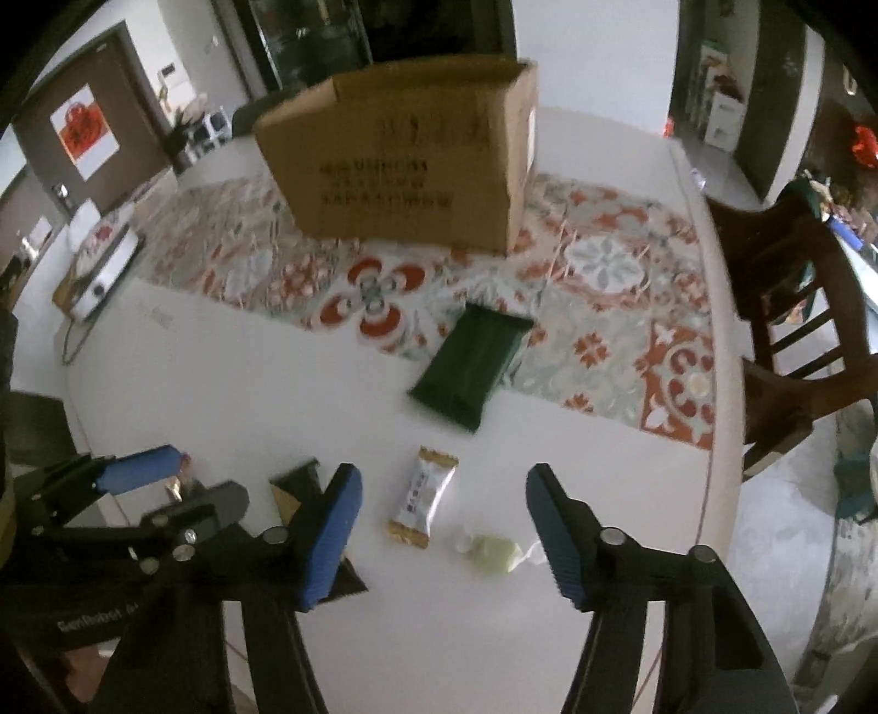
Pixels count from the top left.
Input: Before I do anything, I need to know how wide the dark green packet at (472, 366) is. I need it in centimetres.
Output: 4.8cm
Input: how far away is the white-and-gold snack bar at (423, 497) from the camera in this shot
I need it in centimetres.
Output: 18.6cm
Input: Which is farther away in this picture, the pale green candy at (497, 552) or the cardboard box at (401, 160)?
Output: the cardboard box
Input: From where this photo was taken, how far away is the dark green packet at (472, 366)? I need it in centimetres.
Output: 21.9cm
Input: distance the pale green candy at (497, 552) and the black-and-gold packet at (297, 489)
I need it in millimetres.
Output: 129mm
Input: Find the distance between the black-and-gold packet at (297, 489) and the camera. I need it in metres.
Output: 0.195m
